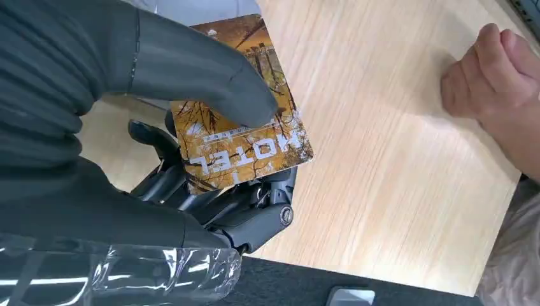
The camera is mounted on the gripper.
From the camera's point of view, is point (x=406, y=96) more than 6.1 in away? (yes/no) yes
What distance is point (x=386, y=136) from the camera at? Roughly 10.9 in.
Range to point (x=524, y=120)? Roughly 11.3 in from the viewpoint.
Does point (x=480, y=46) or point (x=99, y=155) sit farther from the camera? point (x=480, y=46)
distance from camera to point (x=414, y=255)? About 13.1 in from the camera.
